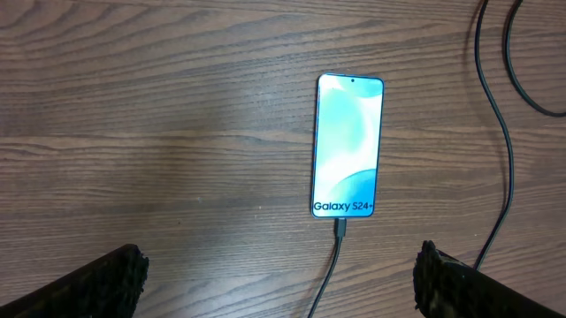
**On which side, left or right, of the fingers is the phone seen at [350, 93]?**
My answer: right.

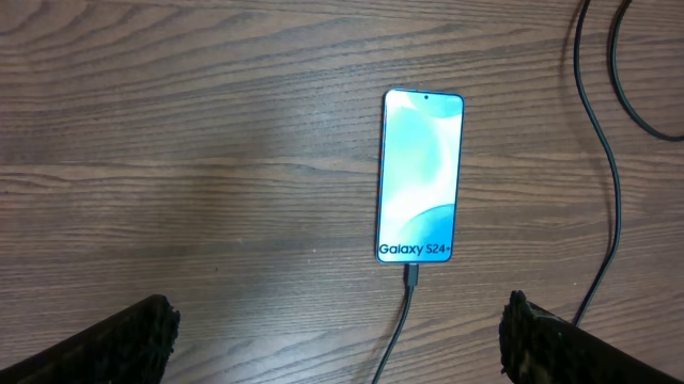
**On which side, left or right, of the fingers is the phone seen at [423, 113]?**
My answer: right.

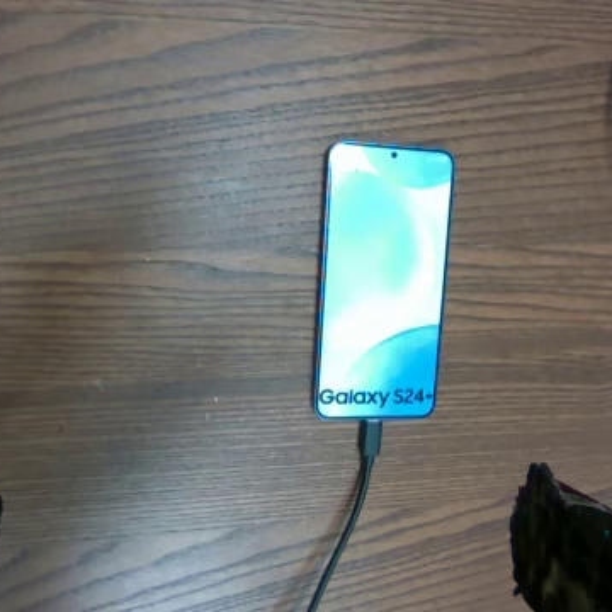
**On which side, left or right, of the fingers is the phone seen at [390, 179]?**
My answer: right.

